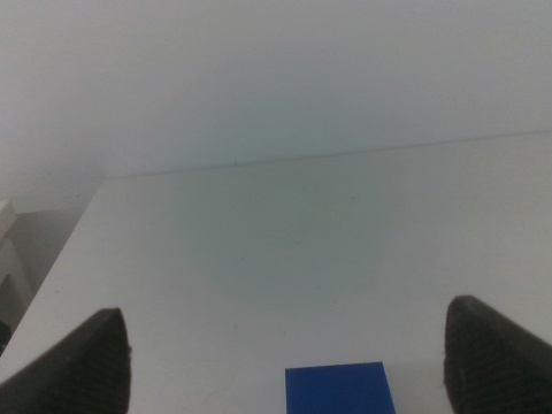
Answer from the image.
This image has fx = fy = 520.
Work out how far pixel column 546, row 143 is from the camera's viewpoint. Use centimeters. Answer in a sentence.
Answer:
Measured from the camera, pixel column 546, row 143 is 60.0cm away.
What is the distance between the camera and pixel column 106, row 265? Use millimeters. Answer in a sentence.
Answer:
Measured from the camera, pixel column 106, row 265 is 473mm away.
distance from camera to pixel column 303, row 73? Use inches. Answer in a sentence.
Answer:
From the viewpoint of this photo, pixel column 303, row 73 is 22.6in away.
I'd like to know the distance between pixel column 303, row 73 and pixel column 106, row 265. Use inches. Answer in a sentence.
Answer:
Measured in 3D, the distance from pixel column 303, row 73 to pixel column 106, row 265 is 11.4in.
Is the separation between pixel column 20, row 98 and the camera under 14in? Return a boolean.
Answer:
False
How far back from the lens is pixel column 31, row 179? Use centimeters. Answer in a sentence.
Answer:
Looking through the camera, pixel column 31, row 179 is about 63.5cm away.
